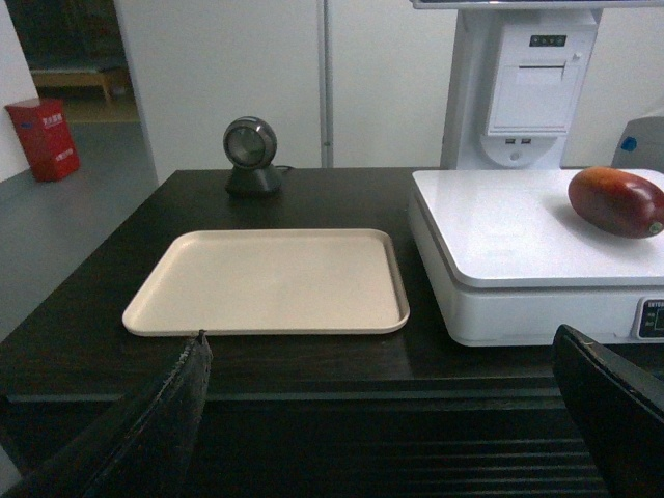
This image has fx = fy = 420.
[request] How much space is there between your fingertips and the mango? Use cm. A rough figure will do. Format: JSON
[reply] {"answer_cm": 38}
